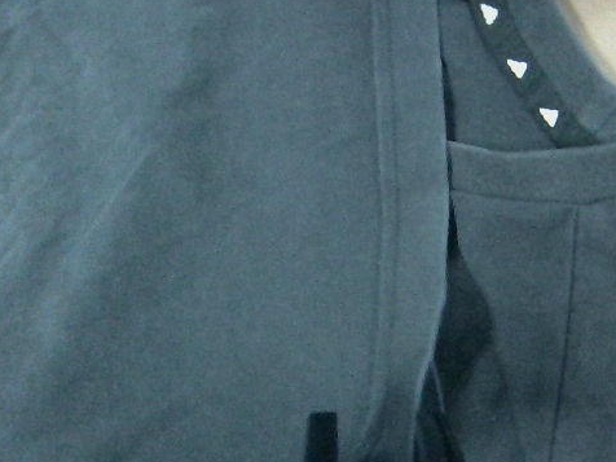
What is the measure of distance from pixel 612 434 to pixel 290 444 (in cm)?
9.5

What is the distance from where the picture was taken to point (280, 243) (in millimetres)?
209

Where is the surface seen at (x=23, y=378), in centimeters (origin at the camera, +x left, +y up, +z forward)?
(10.3, -5.3, 22.0)

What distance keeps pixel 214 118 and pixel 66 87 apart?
0.255 feet

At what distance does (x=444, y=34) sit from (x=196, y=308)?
13.0 centimetres

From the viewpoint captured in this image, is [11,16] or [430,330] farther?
[11,16]

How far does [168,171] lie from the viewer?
0.732 feet

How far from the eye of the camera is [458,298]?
188 millimetres

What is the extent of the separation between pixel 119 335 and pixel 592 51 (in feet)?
0.619

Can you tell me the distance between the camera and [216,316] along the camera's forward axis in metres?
0.206

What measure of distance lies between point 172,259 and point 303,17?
0.333 ft

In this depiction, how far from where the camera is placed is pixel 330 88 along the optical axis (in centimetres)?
21.5

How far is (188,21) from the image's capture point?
236mm

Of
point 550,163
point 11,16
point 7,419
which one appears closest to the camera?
point 550,163

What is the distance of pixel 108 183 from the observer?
0.235 meters

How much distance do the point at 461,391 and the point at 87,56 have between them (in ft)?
0.665

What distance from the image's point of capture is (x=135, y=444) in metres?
0.206

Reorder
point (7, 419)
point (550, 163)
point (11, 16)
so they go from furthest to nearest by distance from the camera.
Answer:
point (11, 16) > point (7, 419) > point (550, 163)

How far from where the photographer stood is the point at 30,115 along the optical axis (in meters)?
0.262

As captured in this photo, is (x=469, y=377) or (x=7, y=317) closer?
(x=469, y=377)

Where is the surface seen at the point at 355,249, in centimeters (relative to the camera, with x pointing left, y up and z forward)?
(-1.6, -0.6, 19.9)

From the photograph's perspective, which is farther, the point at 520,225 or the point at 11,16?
the point at 11,16

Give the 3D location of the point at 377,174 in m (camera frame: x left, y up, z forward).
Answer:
(-0.024, 0.019, 0.202)
